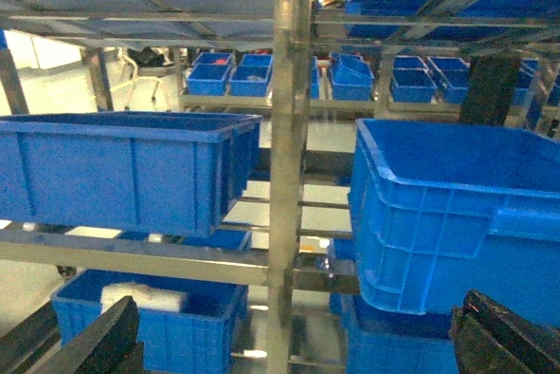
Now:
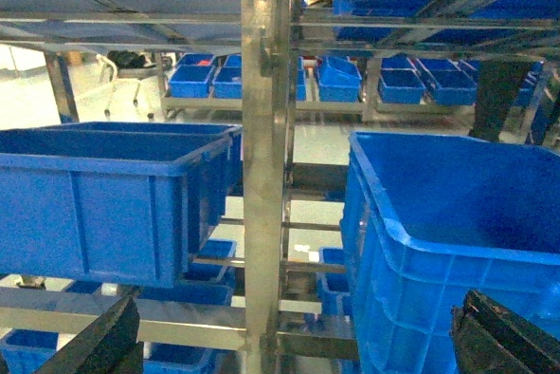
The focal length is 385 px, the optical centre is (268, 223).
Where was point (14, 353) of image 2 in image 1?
[64, 305]
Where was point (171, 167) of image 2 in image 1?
[211, 135]
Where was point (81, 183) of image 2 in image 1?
[136, 148]
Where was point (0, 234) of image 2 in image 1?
[68, 191]
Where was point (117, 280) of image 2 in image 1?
[162, 229]
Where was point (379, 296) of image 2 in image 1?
[374, 230]
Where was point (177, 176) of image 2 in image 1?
[215, 142]
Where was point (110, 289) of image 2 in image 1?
[155, 239]
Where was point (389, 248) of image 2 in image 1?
[382, 189]
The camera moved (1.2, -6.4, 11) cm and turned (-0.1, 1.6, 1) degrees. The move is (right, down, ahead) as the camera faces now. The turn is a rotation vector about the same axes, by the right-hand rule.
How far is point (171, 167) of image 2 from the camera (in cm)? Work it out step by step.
Same point in image 1: (211, 135)
Lens distortion: small
With the camera's turn undone = (211, 135) rotated by (0.1, -1.6, -1) degrees = (198, 135)
Disparity in y = 135 − 167 = -32 px
Pixels from centre = 135 − 223 = -88 px
Depth = (focal length × move down − pixels from centre × move ahead) ÷ disparity = (385 × (-6.4) − (-88) × 11) ÷ (-32) = (-2464 − (-968)) ÷ (-32) = -1496 ÷ (-32) = 46.8 cm
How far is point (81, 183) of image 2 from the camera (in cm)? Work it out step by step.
Same point in image 1: (136, 148)
Lens distortion: small
With the camera's turn undone = (136, 148) rotated by (0.1, -1.6, -1) degrees = (123, 149)
Disparity in x = 123 − 81 = 42 px
Pixels from centre = 123 − 268 = -145 px
Depth = (focal length × move right − pixels from centre × move ahead) ÷ disparity = (385 × 1.2 − (-145) × 11) ÷ 42 = (462 − (-1595)) ÷ 42 = 2057 ÷ 42 = 49.0 cm
